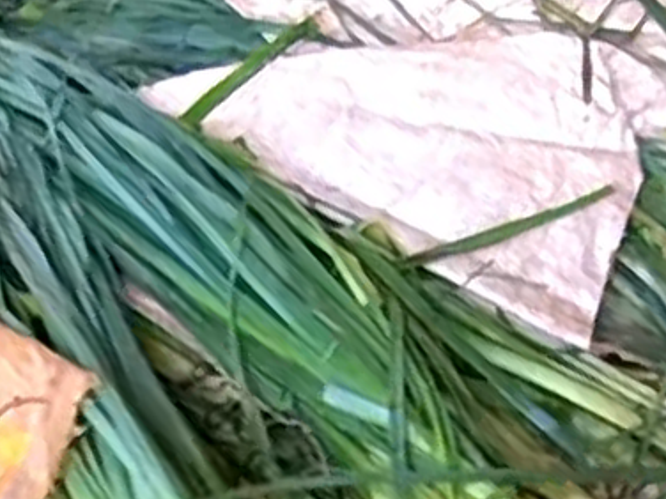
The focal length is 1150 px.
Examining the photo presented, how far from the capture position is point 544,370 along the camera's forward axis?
30.07 inches

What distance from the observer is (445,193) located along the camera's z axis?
2.717 ft

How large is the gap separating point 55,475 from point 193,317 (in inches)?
6.61

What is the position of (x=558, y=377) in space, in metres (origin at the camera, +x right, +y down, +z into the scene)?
(0.152, 0.086, 0.763)

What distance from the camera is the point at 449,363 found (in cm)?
72.9

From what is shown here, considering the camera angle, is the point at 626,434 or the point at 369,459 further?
the point at 626,434

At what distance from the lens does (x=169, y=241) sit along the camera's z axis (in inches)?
30.64

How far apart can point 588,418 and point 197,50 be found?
1.510ft

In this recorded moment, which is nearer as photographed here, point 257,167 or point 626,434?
point 626,434

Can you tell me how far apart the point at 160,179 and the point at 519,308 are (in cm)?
26.2

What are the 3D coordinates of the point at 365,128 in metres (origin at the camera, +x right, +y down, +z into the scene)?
(0.025, -0.090, 0.863)

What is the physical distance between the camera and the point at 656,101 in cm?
88.5

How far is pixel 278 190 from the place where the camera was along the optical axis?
80.8cm

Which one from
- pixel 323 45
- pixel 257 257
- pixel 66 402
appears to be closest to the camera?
pixel 66 402

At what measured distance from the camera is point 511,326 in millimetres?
774

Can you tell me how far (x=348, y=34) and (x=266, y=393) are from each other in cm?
37.5

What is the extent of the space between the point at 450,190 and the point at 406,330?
5.68 inches

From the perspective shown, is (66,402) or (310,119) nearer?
(66,402)

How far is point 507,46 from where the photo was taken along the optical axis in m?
0.91

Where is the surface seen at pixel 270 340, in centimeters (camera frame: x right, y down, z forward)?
(-3.9, 5.6, 71.1)

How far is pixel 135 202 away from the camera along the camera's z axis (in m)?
0.80

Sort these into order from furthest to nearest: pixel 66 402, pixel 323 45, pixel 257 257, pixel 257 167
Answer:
pixel 323 45
pixel 257 167
pixel 257 257
pixel 66 402

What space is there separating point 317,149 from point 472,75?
0.14 meters
